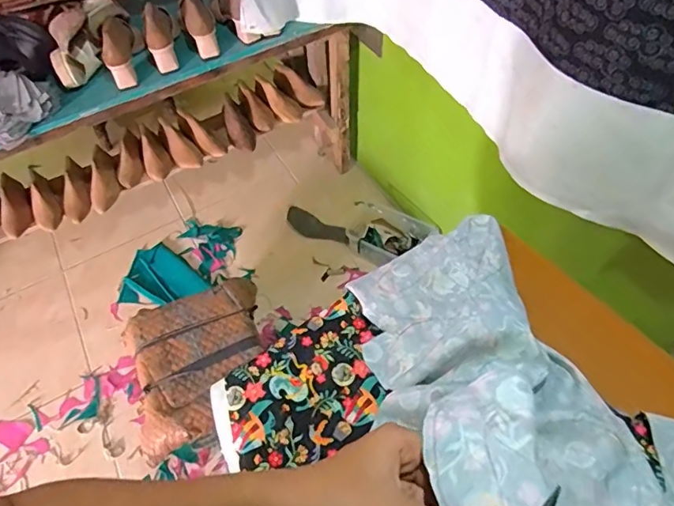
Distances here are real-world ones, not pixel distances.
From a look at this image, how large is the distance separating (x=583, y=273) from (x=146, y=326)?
93.2 cm

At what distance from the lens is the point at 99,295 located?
158.0 cm

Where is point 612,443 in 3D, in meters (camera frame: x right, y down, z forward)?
(0.287, 0.197, 0.572)

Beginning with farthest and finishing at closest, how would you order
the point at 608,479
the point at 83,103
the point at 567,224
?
the point at 83,103 → the point at 567,224 → the point at 608,479

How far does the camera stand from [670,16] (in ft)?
2.017

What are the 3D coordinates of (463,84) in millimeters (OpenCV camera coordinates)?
(256, -345, 1039)

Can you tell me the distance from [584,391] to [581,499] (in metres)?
0.114

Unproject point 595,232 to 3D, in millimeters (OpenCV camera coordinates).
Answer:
(472, -41, 971)

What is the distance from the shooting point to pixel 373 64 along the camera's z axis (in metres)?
1.435

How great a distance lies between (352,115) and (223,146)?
16.45 inches

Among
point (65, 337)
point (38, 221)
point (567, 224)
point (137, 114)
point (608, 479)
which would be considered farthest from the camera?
point (137, 114)

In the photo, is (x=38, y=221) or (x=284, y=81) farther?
(x=284, y=81)

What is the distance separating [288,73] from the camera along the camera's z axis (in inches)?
65.96

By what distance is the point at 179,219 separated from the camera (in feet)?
5.586

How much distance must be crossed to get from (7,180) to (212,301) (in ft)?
2.748

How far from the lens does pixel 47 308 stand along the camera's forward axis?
1.576m

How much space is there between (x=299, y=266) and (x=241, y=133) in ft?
1.494

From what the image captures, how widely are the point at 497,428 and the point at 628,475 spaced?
12.43 inches

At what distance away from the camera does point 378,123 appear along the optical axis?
1591mm

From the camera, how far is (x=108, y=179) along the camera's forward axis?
4.775ft

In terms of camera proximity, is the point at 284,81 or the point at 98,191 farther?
the point at 284,81

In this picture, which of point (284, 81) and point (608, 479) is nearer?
point (608, 479)

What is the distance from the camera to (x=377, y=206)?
1.647 meters
